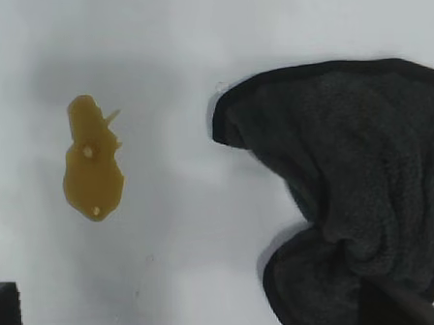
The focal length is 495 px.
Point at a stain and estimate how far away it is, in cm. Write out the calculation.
Position in the image: (91, 165)
Edges: (91, 219), (98, 108)
Size in pixels = √((98 − 91)² + (219 − 108)²) = 111 px
Physical size ≈ 7.1 cm
Depth = focal length × physical size ÷ size in pixels = 495 × 7.1 ÷ 111 = 31.7 cm
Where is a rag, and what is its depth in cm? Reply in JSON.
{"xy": [370, 180], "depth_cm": 25.0}
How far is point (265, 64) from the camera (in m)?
0.281
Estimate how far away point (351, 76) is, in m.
0.259
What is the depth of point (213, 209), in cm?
28.8
